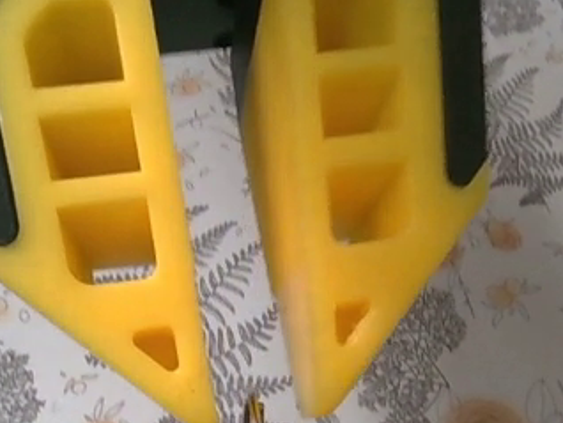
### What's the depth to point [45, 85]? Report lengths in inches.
Approx. 3.4 inches.

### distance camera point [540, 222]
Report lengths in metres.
Approx. 0.382 metres.

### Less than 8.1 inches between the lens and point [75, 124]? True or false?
True.

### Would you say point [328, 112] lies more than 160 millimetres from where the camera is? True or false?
False.

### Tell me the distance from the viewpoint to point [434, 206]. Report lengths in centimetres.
Approx. 9.1 centimetres.

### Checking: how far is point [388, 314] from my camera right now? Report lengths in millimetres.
Approx. 90 millimetres.

